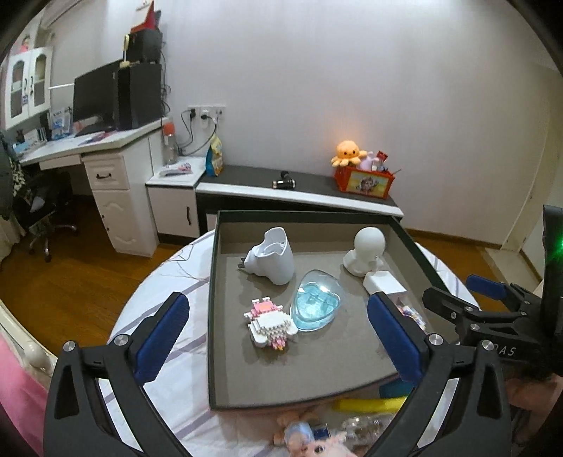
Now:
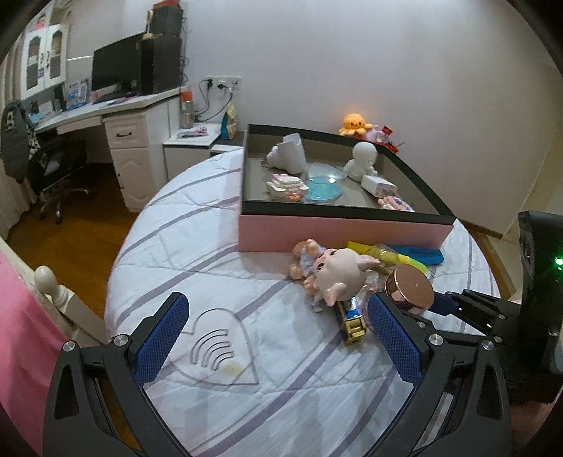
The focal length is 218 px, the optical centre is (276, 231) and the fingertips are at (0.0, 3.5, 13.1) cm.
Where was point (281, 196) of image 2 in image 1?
[262, 346]
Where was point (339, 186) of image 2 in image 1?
[336, 296]
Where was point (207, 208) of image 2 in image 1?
[176, 352]
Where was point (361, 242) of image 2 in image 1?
[356, 398]
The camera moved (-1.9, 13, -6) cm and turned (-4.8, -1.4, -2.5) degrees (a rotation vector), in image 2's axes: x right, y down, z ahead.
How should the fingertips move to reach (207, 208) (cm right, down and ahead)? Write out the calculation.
In image 1: (176, 352)
Lens distortion: too large to triangulate
Depth by eye ≈ 24.5 cm
Right of the camera ≈ -8.0 cm
Down from the camera ≈ -2.7 cm
From the fingertips = (right, down, depth) − fingertips = (-8.0, -2.7, 24.5) − (0.0, 3.5, 13.1) = (-8.0, -6.2, 11.4) cm
Would closing now pinch that exact spot? no
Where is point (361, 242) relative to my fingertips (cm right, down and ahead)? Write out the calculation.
In image 1: (356, 398)
Lens distortion: too large to triangulate
Depth by eye ≈ 22.0 cm
Right of the camera ≈ 9.1 cm
Down from the camera ≈ 1.2 cm
From the fingertips = (right, down, depth) − fingertips = (9.1, 1.2, 22.0) − (0.0, 3.5, 13.1) = (9.1, -2.3, 8.9) cm
Would closing now pinch that exact spot? no
